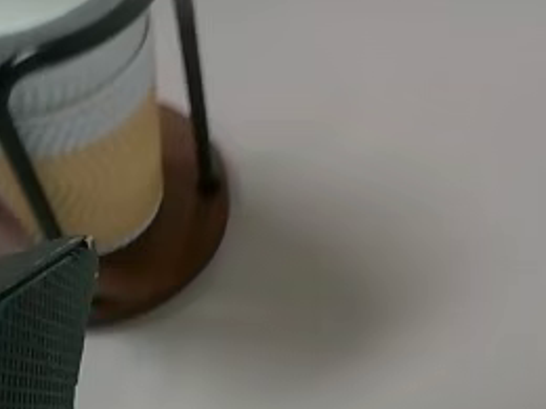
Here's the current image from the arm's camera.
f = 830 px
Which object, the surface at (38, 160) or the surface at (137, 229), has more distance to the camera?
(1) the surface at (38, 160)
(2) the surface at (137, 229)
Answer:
2
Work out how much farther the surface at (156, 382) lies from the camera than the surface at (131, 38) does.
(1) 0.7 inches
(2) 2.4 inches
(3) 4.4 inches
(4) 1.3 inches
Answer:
2
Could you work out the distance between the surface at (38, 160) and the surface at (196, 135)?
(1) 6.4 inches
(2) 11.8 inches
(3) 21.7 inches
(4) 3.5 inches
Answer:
4
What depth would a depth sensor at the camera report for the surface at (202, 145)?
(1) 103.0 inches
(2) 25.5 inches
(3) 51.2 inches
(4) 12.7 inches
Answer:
4
